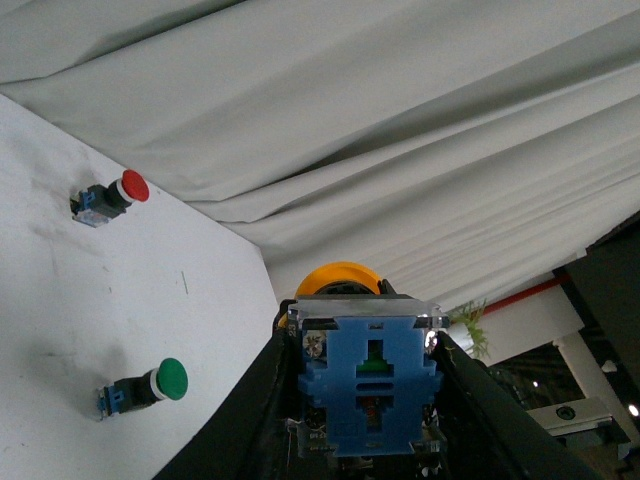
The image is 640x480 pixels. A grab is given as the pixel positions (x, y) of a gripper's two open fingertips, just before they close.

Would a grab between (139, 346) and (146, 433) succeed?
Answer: Yes

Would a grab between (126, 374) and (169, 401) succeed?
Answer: Yes

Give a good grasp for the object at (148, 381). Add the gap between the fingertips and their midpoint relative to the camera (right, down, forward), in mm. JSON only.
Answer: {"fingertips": [[139, 357], [158, 420]], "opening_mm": 60, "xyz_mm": [-159, 132, 366]}

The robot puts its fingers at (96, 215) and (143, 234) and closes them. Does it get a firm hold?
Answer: No

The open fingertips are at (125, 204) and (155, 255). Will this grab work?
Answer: No

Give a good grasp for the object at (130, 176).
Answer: [[113, 172], [121, 221]]

